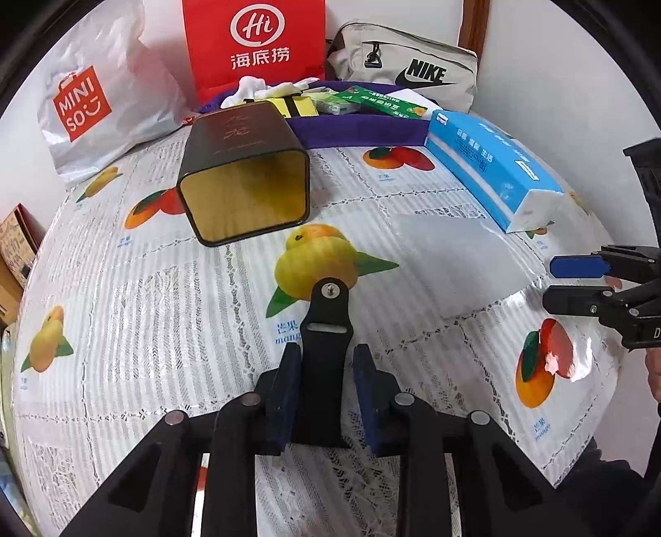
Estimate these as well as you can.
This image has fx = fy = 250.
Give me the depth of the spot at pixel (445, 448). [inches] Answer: 2.5 inches or so.
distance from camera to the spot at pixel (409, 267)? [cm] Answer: Estimated at 16.0 centimetres.
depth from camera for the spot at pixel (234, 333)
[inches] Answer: 5.1 inches or so.
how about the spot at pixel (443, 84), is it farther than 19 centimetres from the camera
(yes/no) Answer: yes
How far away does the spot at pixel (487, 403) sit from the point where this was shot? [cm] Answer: 11.1 centimetres.
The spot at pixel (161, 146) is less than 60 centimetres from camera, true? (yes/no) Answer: yes
